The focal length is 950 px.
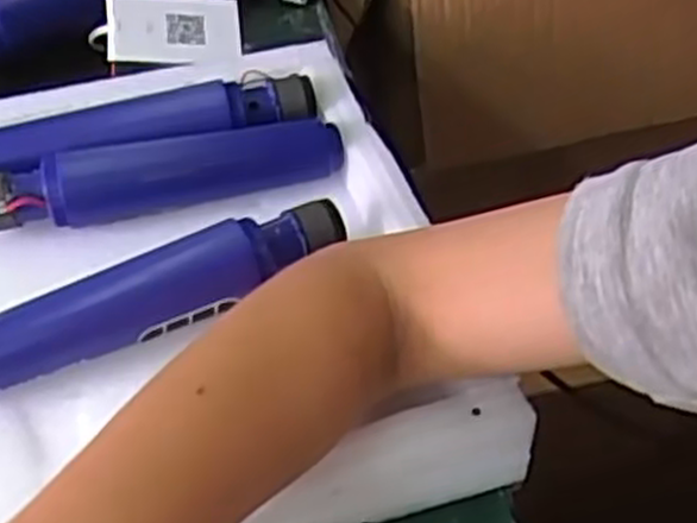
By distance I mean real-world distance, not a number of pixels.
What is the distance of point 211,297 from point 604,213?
18.4 cm

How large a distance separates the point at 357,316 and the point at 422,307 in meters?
0.026

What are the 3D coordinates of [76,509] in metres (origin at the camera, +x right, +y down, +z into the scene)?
(-0.075, 0.069, 0.259)

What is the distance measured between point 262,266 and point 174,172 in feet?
0.266

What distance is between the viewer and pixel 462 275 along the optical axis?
0.355 metres

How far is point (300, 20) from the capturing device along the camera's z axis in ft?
2.229

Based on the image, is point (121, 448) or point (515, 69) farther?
point (515, 69)

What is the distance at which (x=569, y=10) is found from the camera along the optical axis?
2.488 ft

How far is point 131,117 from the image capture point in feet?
1.656

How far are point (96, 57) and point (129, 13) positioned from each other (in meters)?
0.062

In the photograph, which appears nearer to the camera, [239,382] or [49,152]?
[239,382]

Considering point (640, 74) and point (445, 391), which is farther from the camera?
point (640, 74)

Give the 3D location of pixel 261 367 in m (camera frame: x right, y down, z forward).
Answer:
(-0.029, 0.035, 0.313)

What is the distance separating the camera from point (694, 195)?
30.8cm

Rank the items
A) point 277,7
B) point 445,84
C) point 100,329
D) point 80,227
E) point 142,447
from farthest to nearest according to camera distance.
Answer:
point 445,84, point 277,7, point 80,227, point 100,329, point 142,447

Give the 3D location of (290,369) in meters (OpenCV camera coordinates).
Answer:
(-0.019, 0.036, 0.317)

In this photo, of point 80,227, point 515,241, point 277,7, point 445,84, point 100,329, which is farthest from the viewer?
point 445,84

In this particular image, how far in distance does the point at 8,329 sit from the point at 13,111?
0.162 meters

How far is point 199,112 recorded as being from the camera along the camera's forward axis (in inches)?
19.91

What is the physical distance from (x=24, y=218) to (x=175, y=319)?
109 mm

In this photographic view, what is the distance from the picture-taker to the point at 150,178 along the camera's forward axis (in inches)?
18.77

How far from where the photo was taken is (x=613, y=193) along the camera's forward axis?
13.06 inches

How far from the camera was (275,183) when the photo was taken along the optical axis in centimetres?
50.2
